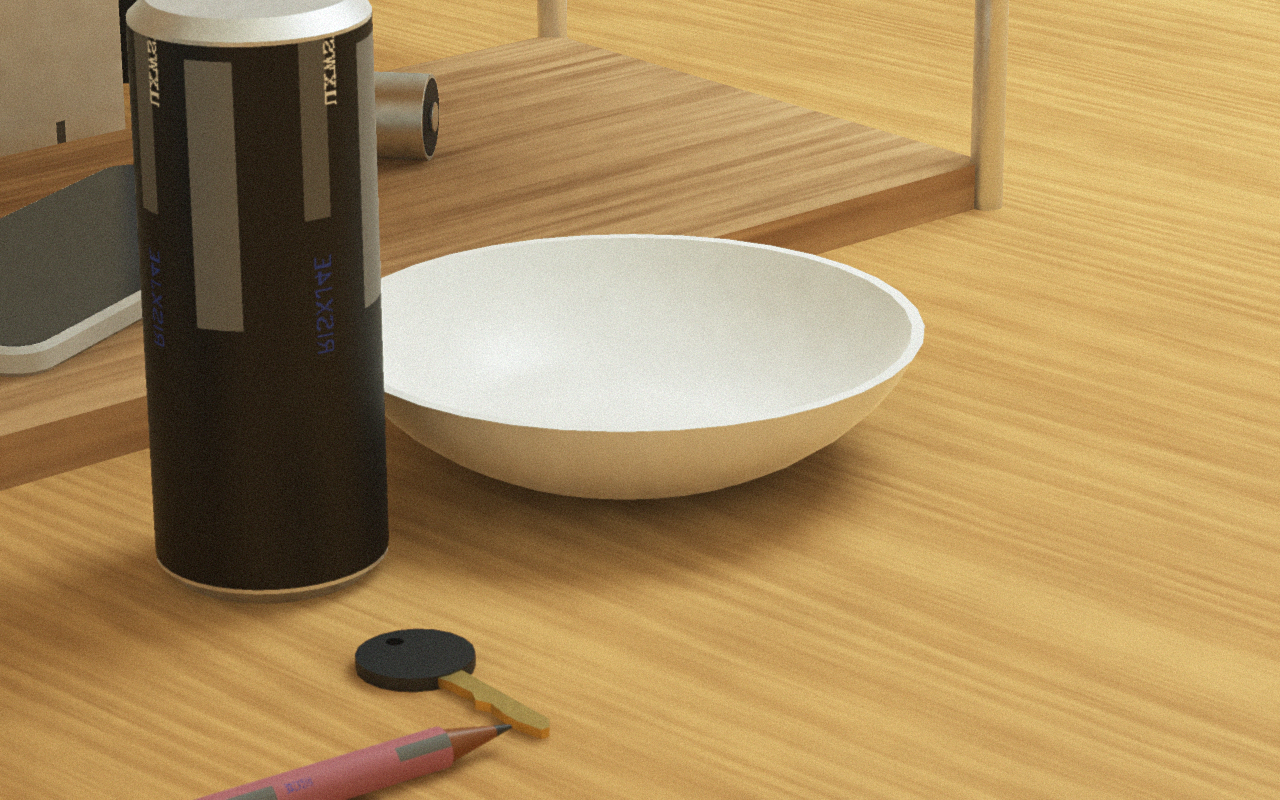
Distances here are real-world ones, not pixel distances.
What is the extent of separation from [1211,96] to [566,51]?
0.704ft

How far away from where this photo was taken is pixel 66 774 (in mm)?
719

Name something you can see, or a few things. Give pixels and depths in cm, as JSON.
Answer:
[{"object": "bowl", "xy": [637, 360], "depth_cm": 92.6}, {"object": "can", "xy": [260, 292], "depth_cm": 76.9}]

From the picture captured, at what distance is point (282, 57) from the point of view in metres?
0.752

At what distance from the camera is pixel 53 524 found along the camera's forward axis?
33.16 inches

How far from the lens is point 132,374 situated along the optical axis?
89.8 centimetres

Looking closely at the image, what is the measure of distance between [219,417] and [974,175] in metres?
0.352

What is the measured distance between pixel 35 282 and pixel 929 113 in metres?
0.347

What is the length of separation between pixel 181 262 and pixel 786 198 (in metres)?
0.301

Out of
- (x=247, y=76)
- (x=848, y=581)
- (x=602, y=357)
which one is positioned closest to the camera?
(x=247, y=76)

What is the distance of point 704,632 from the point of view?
0.783 metres

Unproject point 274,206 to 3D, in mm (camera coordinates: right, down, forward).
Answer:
(-78, -41, 763)

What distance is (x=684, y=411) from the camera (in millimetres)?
900

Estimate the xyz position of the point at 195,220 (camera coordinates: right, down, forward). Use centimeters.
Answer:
(-9.5, -3.8, 76.5)

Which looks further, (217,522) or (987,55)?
(987,55)

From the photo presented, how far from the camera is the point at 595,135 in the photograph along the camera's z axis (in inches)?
43.17

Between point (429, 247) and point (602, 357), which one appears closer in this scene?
point (602, 357)

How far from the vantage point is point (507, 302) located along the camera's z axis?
92.9 cm
